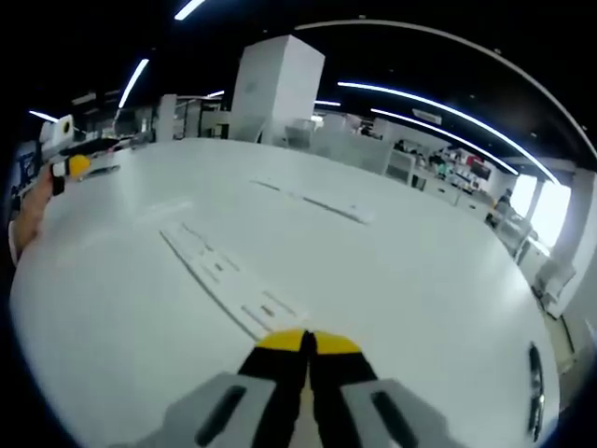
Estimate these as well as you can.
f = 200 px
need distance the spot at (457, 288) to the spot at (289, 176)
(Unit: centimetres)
About 40.4 cm apart.
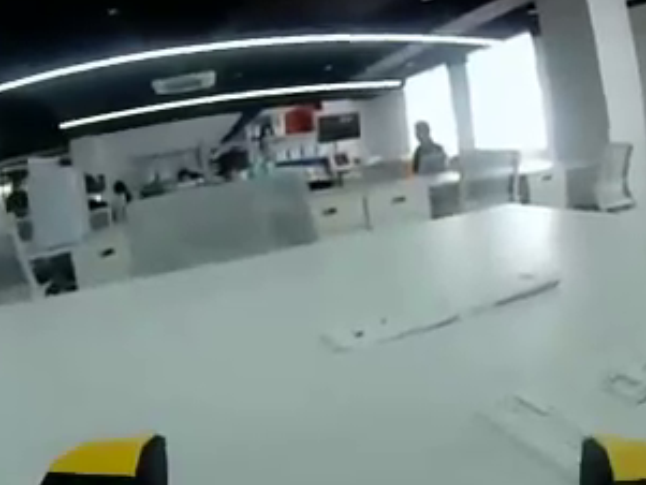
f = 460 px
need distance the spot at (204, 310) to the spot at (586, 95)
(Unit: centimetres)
About 369.2 cm apart.
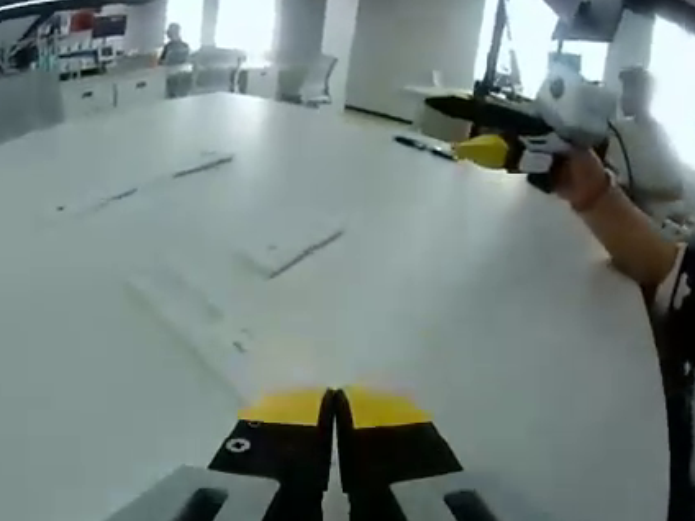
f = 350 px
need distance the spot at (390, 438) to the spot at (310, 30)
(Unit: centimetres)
About 430.3 cm apart.
